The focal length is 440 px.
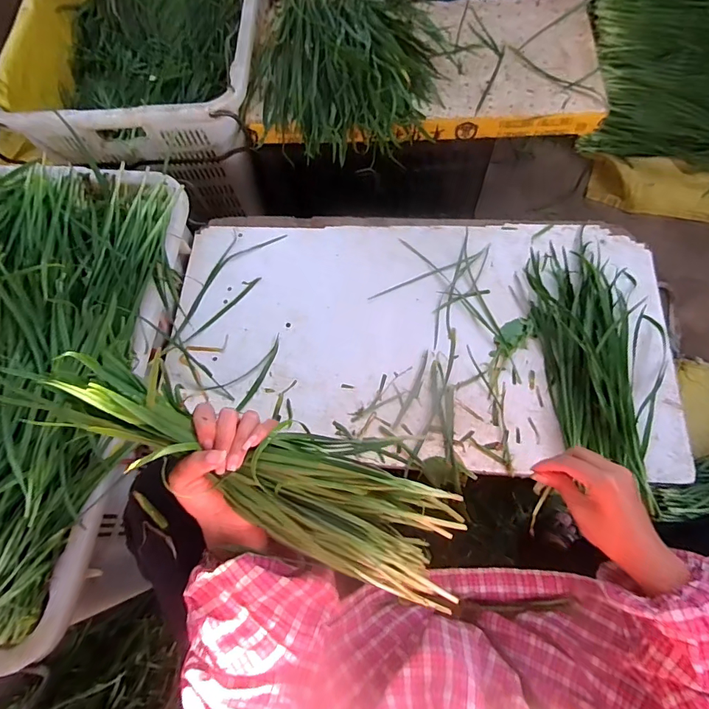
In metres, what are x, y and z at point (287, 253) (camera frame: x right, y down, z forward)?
(-0.107, -0.161, 0.694)

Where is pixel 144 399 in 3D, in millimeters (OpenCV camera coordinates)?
(-146, 31, 304)

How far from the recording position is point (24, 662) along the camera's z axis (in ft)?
1.480

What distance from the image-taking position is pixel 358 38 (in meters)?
0.749

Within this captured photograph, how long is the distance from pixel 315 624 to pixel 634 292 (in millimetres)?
602

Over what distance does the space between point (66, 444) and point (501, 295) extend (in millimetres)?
604

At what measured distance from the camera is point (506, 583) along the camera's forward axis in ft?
1.517

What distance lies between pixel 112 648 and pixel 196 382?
0.492 m

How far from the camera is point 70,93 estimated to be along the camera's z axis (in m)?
0.933

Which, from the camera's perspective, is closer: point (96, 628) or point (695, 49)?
point (96, 628)

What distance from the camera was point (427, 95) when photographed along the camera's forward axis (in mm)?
776

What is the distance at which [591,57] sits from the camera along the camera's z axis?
76.2 centimetres

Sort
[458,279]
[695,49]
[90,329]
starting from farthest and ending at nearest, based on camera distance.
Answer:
[695,49]
[458,279]
[90,329]

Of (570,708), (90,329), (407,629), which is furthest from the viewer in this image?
(90,329)

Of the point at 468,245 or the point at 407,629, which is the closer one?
the point at 407,629

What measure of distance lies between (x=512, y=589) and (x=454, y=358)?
0.288m

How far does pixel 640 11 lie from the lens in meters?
0.999

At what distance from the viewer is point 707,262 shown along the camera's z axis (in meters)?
0.918

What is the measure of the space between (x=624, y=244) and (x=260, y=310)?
0.557m

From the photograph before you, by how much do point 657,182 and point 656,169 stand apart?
51 millimetres

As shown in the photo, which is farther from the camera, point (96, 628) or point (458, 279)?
point (96, 628)

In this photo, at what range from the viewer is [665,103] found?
38.85 inches

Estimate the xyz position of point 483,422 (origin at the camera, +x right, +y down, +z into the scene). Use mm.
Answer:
(171, 91, 581)
